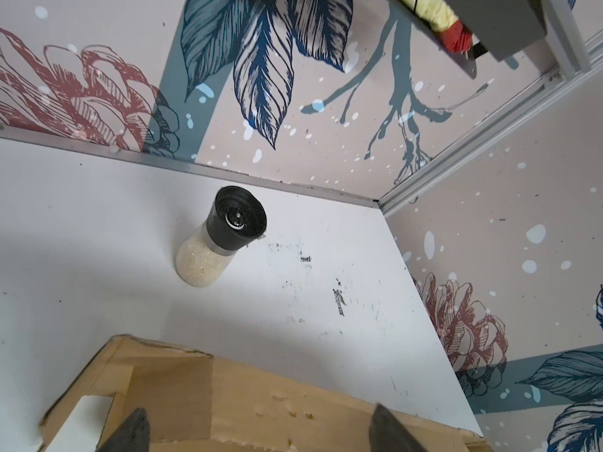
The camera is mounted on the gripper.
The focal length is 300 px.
Tell me how to nudge the arm so it's aiming right at the cardboard located at column 249, row 431. Give it in cm.
=> Shift 0.3 centimetres to the left and 7.4 centimetres down.
Determine the axial distance between the fingertips and the cardboard located at column 249, row 431. Give it in cm.
=> 4.6 centimetres forward.
